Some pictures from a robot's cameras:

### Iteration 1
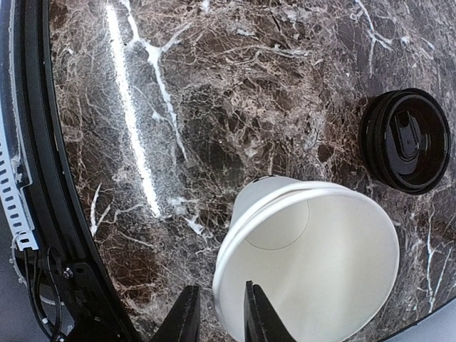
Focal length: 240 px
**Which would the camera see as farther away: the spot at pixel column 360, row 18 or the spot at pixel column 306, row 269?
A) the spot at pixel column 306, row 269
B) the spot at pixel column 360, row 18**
B

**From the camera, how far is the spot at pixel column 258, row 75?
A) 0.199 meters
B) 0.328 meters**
A

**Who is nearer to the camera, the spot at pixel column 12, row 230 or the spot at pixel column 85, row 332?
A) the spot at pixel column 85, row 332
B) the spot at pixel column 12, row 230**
A

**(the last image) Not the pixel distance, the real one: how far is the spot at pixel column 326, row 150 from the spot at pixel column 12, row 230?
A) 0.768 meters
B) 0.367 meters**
B


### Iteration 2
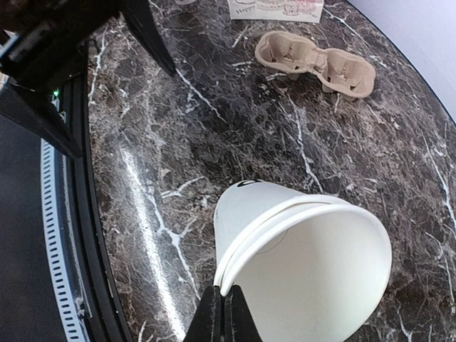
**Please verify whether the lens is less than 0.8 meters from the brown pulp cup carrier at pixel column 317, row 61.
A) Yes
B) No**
A

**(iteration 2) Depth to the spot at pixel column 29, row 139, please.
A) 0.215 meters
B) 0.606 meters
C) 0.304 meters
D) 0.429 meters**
D


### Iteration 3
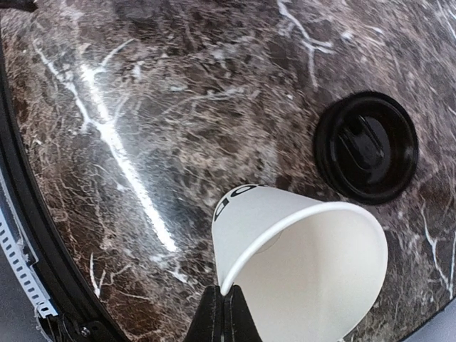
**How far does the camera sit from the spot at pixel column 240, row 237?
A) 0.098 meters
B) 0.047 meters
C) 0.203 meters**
A

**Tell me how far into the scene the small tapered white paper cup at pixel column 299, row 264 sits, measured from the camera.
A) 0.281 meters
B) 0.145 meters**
B


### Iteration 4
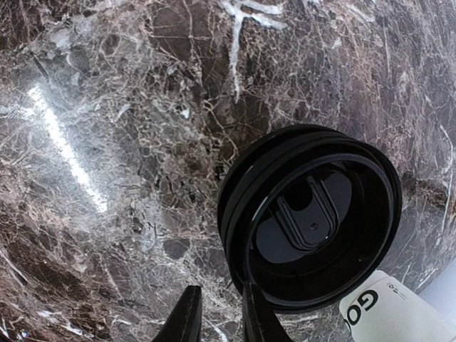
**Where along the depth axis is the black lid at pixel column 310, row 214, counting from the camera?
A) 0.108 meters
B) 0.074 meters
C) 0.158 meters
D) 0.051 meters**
A

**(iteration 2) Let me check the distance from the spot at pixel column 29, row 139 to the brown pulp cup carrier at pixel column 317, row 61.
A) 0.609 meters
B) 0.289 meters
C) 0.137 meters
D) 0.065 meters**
A

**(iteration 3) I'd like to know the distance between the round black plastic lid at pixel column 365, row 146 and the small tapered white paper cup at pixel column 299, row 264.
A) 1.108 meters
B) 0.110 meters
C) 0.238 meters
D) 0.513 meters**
B

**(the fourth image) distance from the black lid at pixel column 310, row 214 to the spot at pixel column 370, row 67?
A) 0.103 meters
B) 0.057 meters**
A

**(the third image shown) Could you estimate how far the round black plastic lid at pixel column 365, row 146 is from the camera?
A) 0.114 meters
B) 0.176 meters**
B

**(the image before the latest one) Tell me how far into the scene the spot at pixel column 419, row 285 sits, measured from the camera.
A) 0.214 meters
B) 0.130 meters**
A

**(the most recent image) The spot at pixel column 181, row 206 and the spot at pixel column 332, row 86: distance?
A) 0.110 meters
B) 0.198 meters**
A

